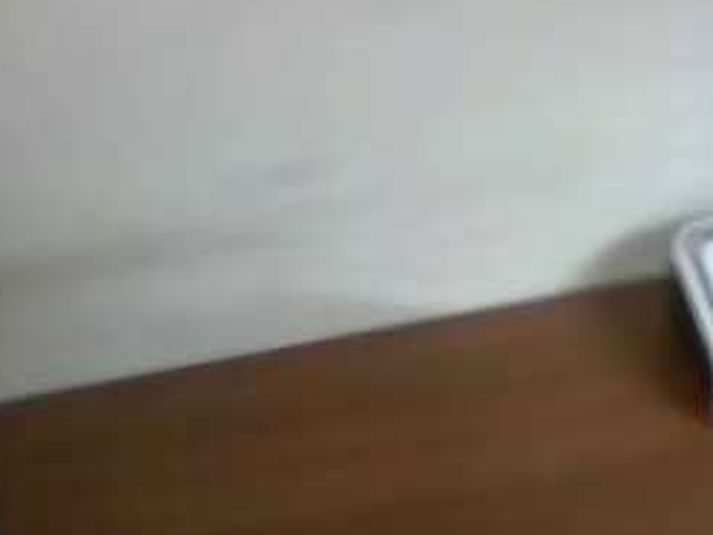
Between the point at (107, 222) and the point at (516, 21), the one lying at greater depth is the point at (107, 222).
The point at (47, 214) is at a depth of 62 cm.
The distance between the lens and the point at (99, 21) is 52 cm.
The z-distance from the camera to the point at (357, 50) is 55 cm.
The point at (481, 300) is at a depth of 73 cm.
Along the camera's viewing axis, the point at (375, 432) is 68 cm out.
